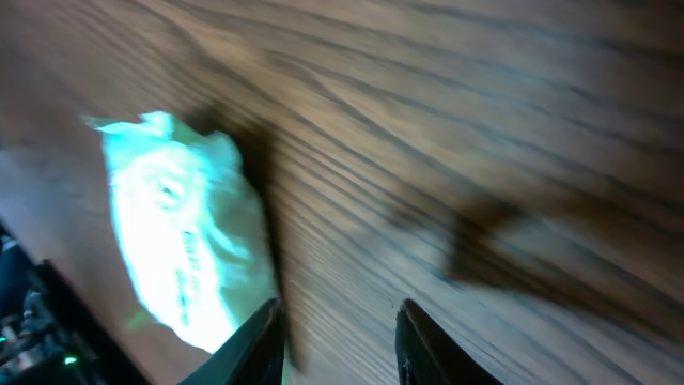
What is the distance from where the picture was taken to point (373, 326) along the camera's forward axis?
5.06 inches

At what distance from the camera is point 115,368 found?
35.1cm

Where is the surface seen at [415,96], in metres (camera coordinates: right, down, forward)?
(0.020, -0.024, 0.090)

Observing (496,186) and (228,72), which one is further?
(228,72)

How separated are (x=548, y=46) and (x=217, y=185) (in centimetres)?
10.4

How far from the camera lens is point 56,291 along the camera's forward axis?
0.397 metres

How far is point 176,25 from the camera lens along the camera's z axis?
0.135 meters

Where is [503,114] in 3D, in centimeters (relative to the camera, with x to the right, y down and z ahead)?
(3.8, -1.7, 7.9)

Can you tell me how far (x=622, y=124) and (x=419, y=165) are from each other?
0.044m

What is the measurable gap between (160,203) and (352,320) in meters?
0.085

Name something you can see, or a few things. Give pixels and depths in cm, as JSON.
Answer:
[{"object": "pale teal packet", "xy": [183, 241], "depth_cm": 12.8}]

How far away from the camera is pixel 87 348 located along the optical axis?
1.159ft

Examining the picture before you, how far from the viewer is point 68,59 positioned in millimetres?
201

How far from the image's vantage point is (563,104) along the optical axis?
7.2 centimetres

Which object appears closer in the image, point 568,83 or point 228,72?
point 568,83

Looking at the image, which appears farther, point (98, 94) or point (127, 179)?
point (98, 94)

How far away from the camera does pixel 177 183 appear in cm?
12.1

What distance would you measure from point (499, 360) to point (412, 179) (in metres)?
0.060
